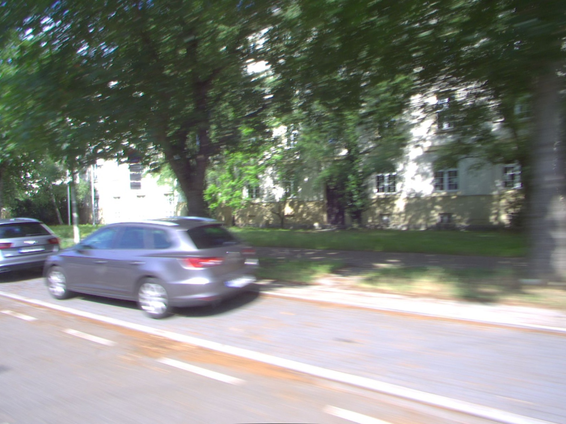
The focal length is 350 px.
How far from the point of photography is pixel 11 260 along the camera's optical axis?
797 cm

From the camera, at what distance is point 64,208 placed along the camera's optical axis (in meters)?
40.7

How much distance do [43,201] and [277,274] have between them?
38718 millimetres

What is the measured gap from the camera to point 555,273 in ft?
19.0

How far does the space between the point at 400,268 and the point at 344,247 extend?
160 inches

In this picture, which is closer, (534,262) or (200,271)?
(200,271)

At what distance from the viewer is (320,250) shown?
1199 centimetres

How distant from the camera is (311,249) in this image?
40.5 ft

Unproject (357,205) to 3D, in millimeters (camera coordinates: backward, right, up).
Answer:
(-23090, 4897, 412)

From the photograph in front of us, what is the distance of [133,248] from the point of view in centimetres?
546

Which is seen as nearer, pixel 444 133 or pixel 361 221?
pixel 444 133

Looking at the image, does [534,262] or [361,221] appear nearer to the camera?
[534,262]

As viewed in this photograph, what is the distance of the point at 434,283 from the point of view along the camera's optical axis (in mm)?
6346

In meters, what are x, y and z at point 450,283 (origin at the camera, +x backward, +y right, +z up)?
(-5.96, 2.85, -1.18)

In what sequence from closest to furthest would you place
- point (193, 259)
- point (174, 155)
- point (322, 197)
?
point (193, 259) → point (174, 155) → point (322, 197)

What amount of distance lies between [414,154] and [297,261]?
59.7ft

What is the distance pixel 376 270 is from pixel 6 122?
8308mm

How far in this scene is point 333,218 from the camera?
2825 cm

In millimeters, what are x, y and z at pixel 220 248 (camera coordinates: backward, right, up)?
(-5221, -943, -538)

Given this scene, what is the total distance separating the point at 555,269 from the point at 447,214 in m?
18.9

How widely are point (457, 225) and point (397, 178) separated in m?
5.07

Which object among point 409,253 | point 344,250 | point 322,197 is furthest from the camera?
point 322,197

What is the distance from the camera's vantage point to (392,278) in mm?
7005
